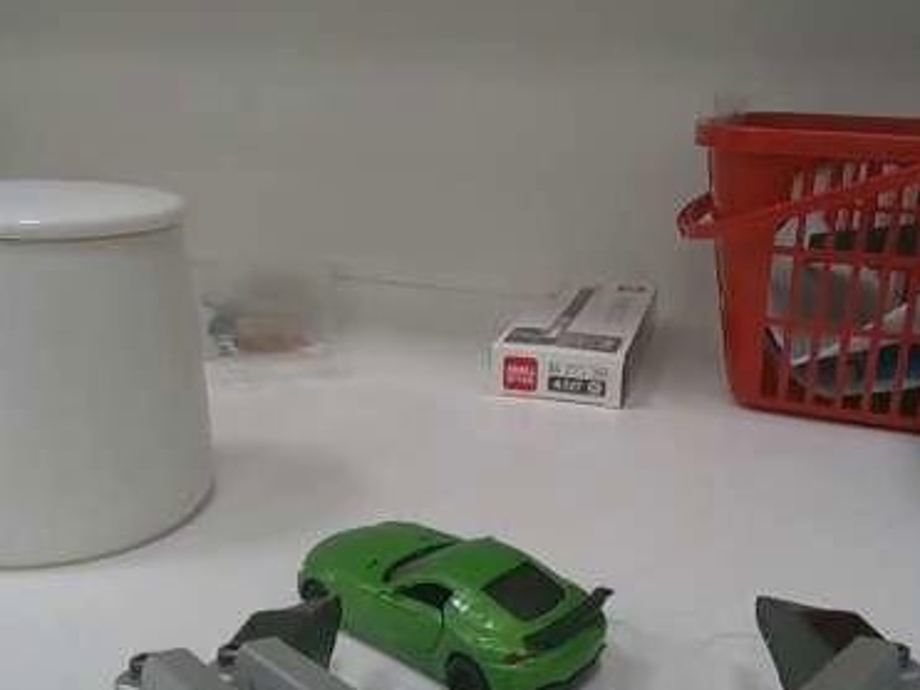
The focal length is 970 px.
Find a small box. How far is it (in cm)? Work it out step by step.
Location: (574, 341)
Opposite edges: (500, 334), (636, 347)
Apparent span = √((636 − 500)² + (347 − 334)²) = 137 px
Physical span ≈ 6.1 cm
Depth = focal length × physical span ÷ apparent span = 970 × 6.1 ÷ 137 = 43.2 cm
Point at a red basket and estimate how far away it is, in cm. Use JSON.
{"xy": [839, 266], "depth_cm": 37.3}
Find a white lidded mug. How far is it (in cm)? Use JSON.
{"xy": [33, 366], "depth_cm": 25.0}
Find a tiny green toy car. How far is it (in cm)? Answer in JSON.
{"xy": [460, 606], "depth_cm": 21.5}
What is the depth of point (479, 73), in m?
0.57
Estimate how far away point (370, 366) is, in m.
0.46
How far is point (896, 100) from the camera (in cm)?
50.4
